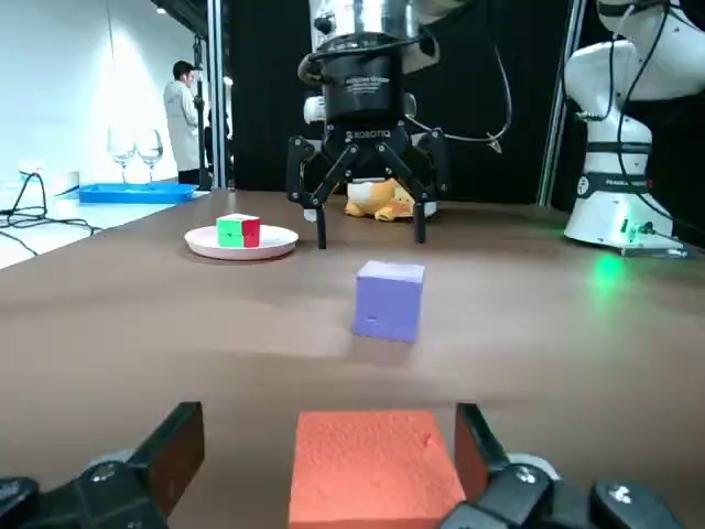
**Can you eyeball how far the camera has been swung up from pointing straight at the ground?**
74°

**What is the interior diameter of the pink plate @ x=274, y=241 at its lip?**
158 millimeters

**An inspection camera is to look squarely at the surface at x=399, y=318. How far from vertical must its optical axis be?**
88°

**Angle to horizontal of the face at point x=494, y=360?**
0°

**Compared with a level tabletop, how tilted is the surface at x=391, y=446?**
1°

